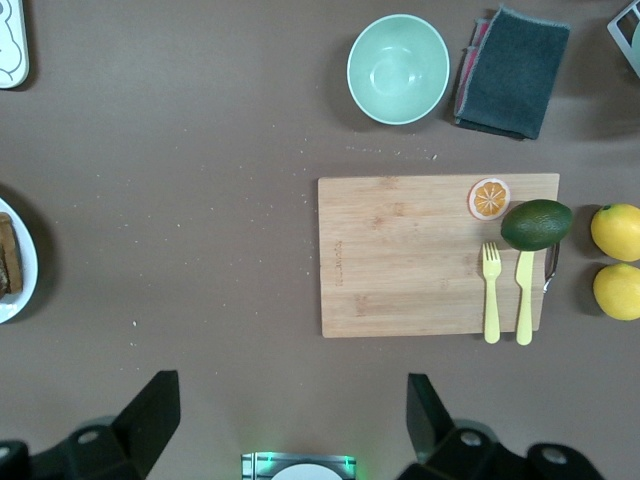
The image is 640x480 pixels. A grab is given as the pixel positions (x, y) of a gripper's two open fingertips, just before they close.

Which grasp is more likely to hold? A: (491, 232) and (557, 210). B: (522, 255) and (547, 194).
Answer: B

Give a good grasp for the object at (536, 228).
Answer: [[514, 254], [548, 192]]

